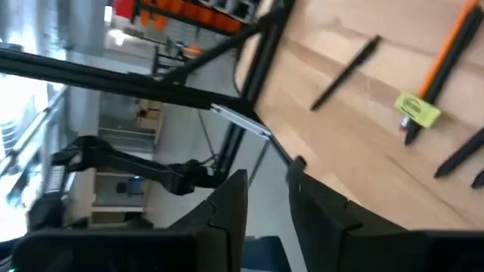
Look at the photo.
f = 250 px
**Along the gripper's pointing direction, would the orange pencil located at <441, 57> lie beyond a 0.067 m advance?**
Yes.

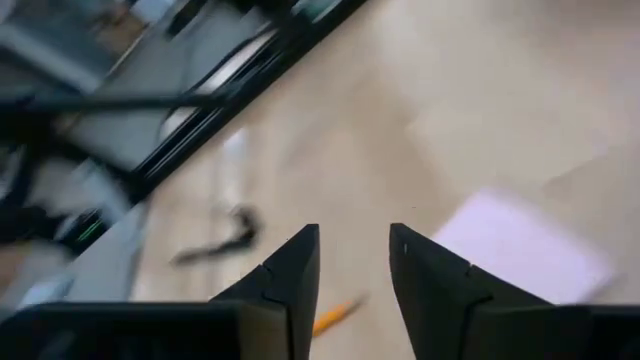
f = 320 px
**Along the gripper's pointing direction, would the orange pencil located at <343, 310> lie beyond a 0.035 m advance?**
Yes.

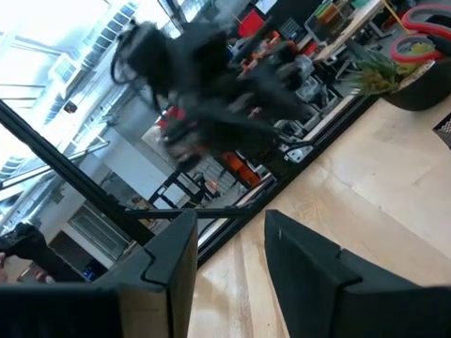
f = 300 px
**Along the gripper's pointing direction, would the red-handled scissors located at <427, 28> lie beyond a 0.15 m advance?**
Yes.

